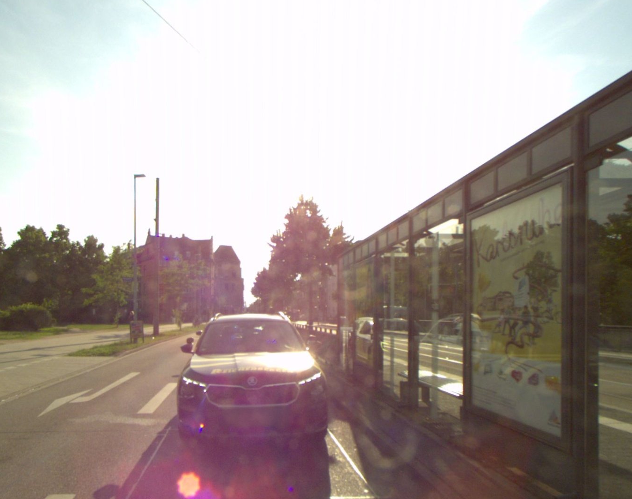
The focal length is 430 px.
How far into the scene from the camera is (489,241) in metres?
4.02

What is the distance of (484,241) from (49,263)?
59951 mm

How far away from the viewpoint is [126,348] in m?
17.7

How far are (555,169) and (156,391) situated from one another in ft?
26.7

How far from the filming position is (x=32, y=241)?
46377 millimetres

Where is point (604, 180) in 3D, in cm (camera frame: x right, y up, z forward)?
(167, 37, 301)

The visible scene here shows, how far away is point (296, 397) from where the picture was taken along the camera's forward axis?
424 centimetres

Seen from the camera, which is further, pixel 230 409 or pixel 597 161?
pixel 230 409

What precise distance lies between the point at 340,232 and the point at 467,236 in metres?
13.0

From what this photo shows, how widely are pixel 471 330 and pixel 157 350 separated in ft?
54.8

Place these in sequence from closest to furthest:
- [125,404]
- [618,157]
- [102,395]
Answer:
[618,157], [125,404], [102,395]

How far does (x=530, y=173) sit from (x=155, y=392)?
778 centimetres

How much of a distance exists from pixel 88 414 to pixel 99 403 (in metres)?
0.82

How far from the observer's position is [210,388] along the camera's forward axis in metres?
4.25

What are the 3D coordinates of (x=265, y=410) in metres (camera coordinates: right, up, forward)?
(-0.52, -1.64, 4.15)

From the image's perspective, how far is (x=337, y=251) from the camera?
1722 centimetres

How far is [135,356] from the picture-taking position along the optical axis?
15768 mm

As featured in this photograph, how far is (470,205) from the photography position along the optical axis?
4.36m

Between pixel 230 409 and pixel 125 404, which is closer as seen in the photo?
pixel 230 409

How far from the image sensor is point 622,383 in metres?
11.7

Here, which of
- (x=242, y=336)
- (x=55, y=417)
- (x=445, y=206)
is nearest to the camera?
(x=445, y=206)

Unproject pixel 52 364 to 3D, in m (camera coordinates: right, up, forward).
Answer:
(-8.34, -3.58, 11.94)

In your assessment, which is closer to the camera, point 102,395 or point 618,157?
point 618,157
